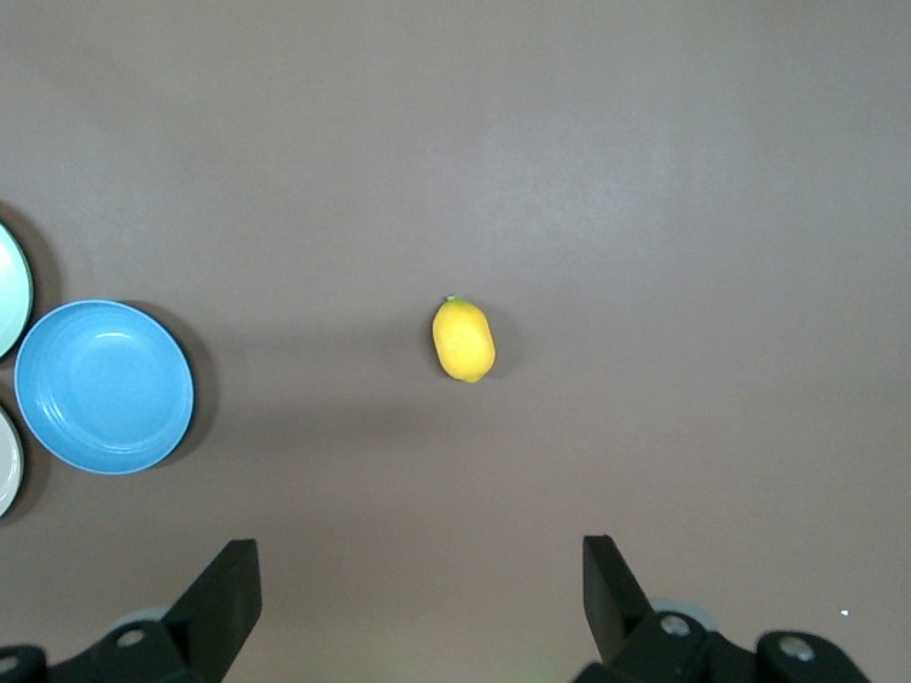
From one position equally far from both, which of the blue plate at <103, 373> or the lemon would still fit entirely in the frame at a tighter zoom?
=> the lemon
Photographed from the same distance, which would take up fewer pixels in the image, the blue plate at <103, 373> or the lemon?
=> the lemon
